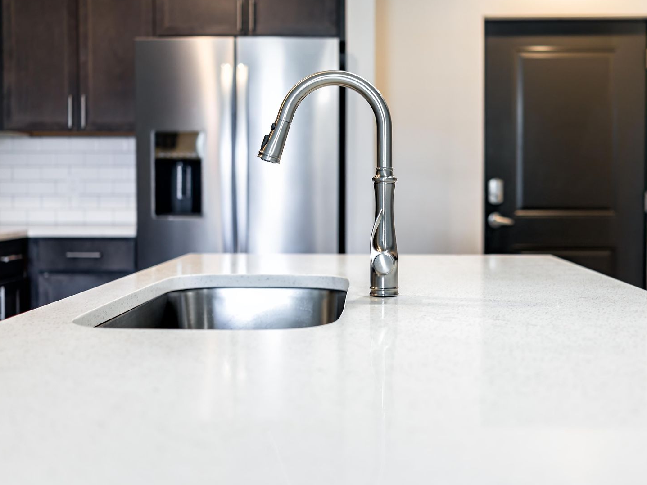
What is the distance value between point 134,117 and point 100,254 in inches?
27.3

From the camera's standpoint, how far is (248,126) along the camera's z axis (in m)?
3.00

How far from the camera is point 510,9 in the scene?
3330mm

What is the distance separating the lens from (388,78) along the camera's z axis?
3.41 metres

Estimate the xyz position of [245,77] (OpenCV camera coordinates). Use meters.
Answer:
(-0.35, -0.74, 2.99)

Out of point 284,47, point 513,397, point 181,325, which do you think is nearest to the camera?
point 513,397

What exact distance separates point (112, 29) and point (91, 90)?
316mm

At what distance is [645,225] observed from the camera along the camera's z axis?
11.0 ft

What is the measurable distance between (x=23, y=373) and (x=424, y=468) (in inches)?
16.6

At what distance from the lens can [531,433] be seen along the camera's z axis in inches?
19.6

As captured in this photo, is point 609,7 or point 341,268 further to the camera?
point 609,7

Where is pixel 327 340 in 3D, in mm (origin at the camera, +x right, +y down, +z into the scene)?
(5, 117, 802)

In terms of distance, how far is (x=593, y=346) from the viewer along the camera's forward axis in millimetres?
757

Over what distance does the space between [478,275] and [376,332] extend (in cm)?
62

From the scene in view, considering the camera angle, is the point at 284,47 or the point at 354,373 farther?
the point at 284,47

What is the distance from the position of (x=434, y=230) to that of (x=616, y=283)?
7.05 ft

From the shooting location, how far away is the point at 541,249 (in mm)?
3419

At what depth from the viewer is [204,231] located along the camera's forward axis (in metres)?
3.04

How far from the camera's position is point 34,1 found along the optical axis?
10.9 ft

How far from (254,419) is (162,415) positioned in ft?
0.25

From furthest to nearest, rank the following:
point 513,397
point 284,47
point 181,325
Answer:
point 284,47 > point 181,325 > point 513,397

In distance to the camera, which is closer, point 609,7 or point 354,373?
point 354,373

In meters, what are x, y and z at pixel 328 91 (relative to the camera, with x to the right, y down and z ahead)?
(0.02, -0.68, 2.98)
